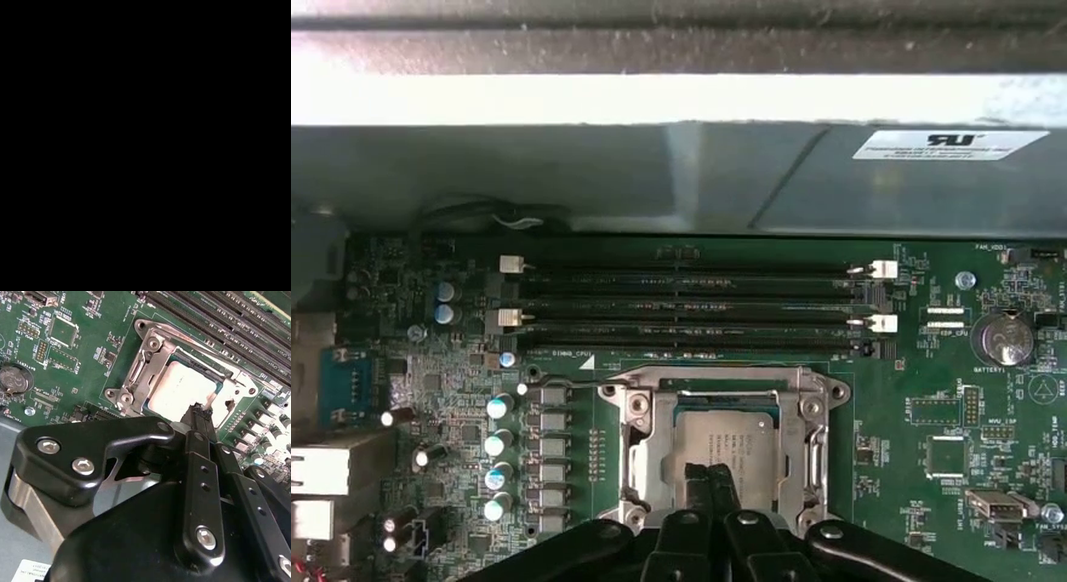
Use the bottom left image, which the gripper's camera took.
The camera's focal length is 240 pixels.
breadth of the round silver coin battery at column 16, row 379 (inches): 0.9
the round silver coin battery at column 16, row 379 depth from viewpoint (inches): 6.8
